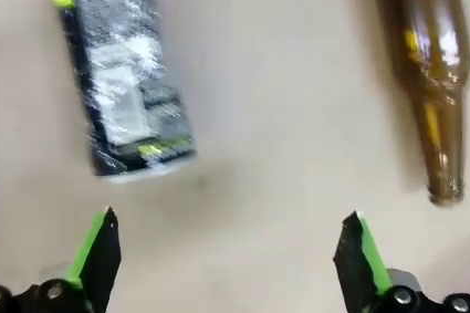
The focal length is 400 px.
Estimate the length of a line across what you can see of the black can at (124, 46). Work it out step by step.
Real size ≈ 4.0 cm
Edges: (71, 59), (159, 38)
Size in pixels = sqrt((159 - 71)^2 + (59 - 38)^2) = 90 px
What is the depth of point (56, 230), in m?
0.206
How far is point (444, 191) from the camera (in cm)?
23.8
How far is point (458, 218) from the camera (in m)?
0.271
